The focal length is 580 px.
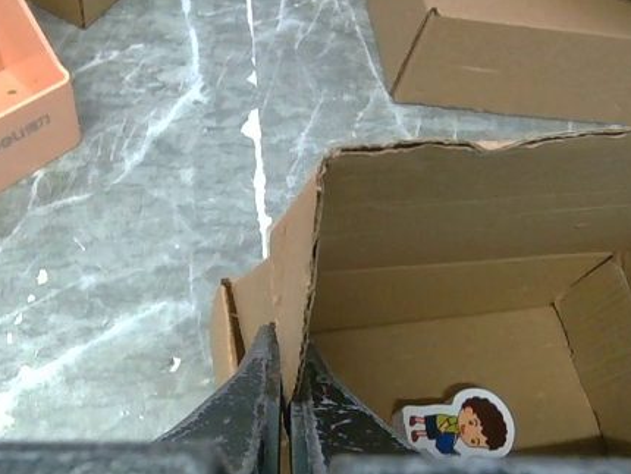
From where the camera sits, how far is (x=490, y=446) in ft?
0.777

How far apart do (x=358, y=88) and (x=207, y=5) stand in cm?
10.8

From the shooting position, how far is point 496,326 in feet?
0.892

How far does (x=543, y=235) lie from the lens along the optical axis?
189 mm

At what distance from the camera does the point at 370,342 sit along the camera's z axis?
0.252 meters

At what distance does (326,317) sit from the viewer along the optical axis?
23.3cm

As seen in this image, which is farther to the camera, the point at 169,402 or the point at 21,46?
the point at 21,46

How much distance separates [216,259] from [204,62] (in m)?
0.130

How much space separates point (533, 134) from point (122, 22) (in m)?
0.258

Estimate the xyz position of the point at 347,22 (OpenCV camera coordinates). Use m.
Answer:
(0.020, -0.138, 0.384)

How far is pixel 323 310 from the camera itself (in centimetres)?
22.4

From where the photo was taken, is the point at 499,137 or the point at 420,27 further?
the point at 499,137

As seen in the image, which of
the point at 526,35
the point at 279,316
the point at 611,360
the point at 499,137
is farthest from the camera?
the point at 499,137

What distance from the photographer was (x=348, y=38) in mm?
376

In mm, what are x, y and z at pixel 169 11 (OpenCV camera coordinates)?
(-88, -136, 353)

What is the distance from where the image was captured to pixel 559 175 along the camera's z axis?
0.141 metres

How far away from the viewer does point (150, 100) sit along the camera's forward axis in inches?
12.37

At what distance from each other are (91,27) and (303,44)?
0.124 metres

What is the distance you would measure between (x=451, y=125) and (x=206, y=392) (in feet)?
0.719

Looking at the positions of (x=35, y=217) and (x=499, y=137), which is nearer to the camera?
(x=35, y=217)

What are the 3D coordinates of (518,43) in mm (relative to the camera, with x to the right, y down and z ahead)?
(112, -106, 328)

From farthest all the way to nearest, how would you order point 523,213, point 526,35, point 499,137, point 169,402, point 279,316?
point 499,137 → point 526,35 → point 169,402 → point 523,213 → point 279,316

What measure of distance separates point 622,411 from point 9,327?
270 mm
